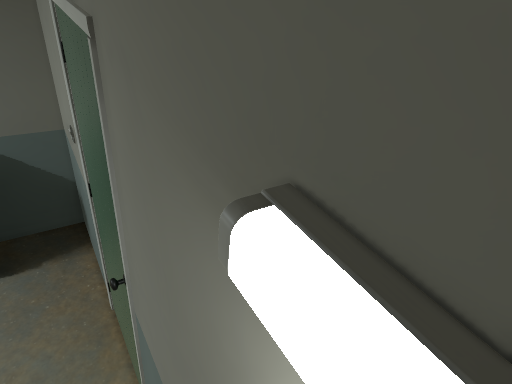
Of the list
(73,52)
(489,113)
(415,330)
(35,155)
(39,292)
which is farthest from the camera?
(35,155)

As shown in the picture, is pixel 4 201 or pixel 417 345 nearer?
pixel 417 345

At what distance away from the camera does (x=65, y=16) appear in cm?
124.6

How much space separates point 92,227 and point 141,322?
1435mm

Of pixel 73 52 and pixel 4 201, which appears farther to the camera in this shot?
pixel 4 201

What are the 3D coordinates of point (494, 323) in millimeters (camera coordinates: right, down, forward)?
(116, 64, 166)

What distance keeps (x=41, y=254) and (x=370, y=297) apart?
3.324 metres

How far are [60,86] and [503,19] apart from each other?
246.9 centimetres

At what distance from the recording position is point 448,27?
0.155 metres

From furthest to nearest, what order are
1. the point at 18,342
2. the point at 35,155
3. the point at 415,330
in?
1. the point at 35,155
2. the point at 18,342
3. the point at 415,330

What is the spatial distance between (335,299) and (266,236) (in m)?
0.062

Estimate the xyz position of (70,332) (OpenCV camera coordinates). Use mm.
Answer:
(-1261, 955, 2333)

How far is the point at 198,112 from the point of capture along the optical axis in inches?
16.27

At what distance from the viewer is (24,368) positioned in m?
2.107

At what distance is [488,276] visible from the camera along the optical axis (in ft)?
0.538

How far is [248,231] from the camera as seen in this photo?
23.6cm

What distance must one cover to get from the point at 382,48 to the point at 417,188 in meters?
0.078

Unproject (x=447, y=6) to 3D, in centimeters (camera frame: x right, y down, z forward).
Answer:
(8.5, -8.3, 15.3)

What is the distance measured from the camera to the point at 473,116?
0.154 meters

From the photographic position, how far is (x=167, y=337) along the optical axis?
0.918 meters

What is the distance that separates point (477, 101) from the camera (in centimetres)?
15.1

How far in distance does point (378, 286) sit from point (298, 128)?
0.415 feet

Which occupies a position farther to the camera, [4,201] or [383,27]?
[4,201]
